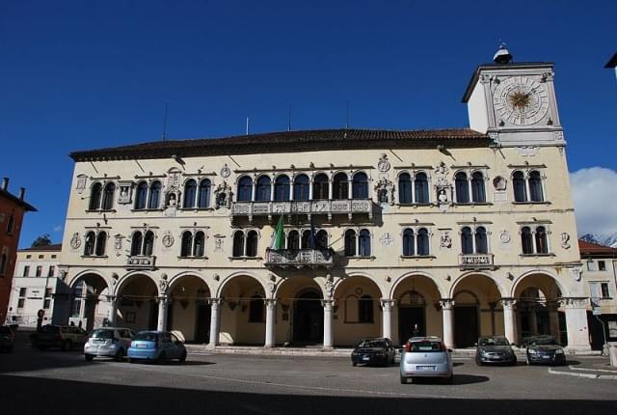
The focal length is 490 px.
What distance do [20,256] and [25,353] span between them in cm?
5061

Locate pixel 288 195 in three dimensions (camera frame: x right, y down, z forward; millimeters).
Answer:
(-1319, -804, 32562)

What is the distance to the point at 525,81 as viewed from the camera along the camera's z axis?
107ft

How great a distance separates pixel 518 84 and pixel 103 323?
110ft

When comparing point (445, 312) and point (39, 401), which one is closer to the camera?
point (39, 401)

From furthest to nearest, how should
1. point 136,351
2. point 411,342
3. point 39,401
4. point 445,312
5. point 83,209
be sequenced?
point 83,209, point 445,312, point 136,351, point 411,342, point 39,401

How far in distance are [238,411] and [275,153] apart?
82.1 ft

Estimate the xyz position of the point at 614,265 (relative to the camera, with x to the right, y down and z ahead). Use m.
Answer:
(31.51, 6.00, 50.25)

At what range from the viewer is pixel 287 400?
11086 millimetres

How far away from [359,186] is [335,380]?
59.5 ft

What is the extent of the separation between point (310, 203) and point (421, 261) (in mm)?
7816

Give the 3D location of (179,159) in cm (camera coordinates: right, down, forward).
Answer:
(-902, -335, 3422)

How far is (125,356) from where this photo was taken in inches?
869

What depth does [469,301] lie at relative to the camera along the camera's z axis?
31.9 meters

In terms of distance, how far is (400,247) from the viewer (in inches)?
1197

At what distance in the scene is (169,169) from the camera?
34188mm

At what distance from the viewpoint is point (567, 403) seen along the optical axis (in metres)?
10.8

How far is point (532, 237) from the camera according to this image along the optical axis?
2973cm

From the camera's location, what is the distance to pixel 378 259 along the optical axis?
3044cm

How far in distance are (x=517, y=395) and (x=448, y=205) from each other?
19600mm

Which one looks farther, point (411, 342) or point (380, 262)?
point (380, 262)

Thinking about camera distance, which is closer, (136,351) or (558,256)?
(136,351)

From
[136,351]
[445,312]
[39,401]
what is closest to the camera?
[39,401]
